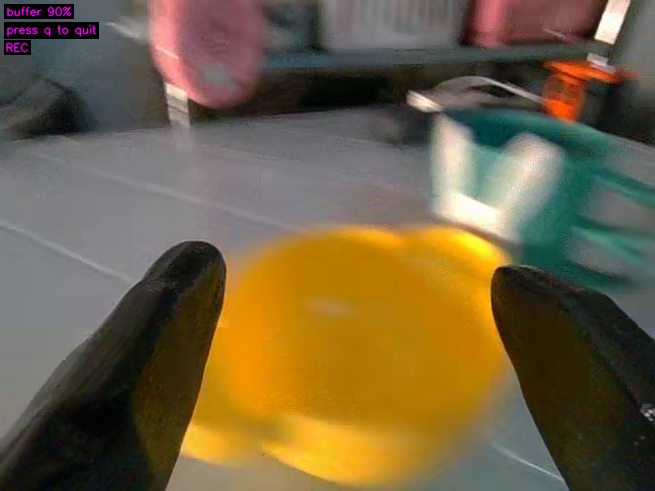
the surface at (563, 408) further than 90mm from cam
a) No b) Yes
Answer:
a
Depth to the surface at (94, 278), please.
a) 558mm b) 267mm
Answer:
b
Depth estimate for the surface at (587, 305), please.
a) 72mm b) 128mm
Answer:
a
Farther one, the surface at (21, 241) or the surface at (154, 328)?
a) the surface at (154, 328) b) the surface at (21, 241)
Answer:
b
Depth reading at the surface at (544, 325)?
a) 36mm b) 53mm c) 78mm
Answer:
c
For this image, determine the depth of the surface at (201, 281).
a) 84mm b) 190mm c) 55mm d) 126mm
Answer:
a
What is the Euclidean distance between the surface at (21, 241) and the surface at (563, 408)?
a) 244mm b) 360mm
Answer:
b
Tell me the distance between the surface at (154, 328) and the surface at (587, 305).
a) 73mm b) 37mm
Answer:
a
